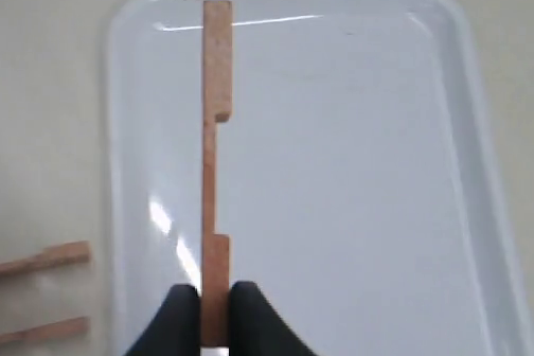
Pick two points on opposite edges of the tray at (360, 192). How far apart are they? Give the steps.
Real size ~ 20.1 cm
Edges: (112, 236), (508, 227)
Size in pixels = sqrt((508 - 112)**2 + (236 - 227)**2) = 396 px
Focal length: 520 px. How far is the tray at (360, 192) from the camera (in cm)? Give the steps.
Distance = focal length * real size / size in pixels = 520 * 20.1 / 396 = 26.4 cm
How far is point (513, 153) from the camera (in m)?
0.29
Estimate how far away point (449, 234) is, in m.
0.27
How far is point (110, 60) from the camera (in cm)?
26.5
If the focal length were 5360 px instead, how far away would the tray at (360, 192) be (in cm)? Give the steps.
Distance = focal length * real size / size in pixels = 5360 * 20.1 / 396 = 272.1 cm
